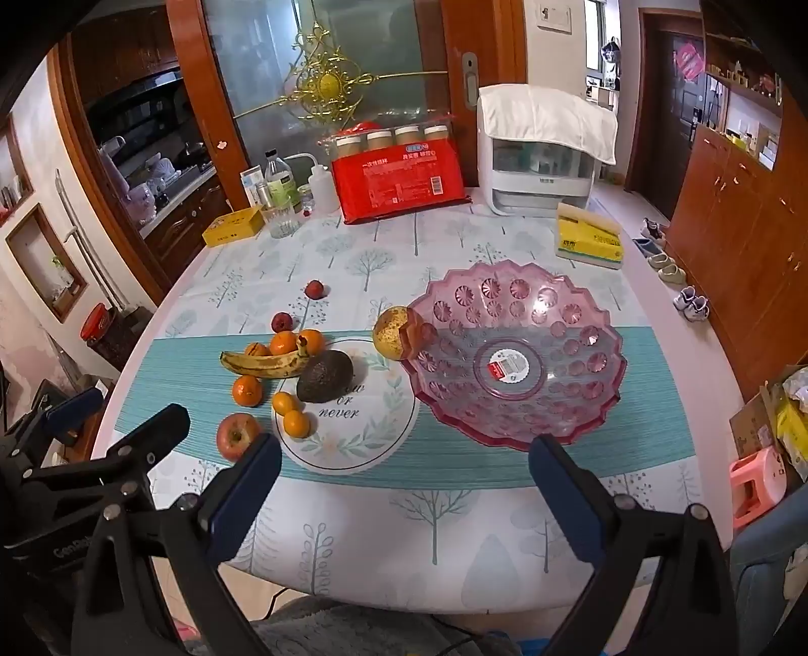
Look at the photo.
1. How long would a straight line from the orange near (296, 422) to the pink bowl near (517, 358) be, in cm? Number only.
29.8
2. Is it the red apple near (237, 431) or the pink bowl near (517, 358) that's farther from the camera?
pink bowl
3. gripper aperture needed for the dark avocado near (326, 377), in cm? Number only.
6.8
